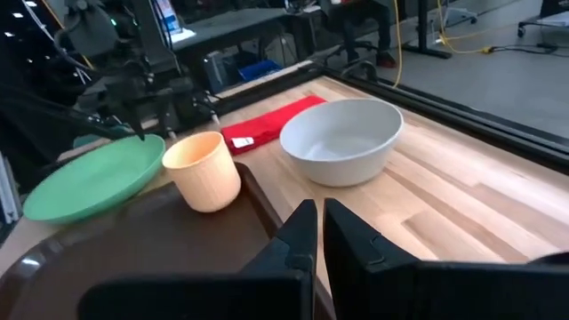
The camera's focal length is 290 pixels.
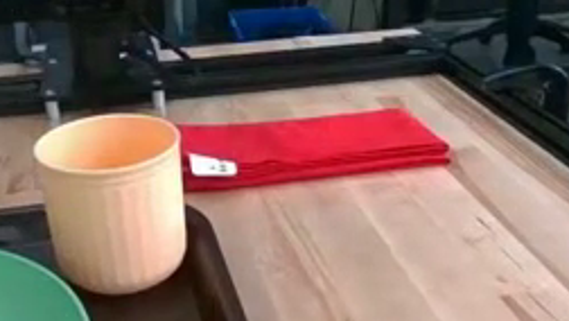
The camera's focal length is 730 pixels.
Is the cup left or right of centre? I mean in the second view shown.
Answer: Left.
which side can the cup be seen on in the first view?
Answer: Left.
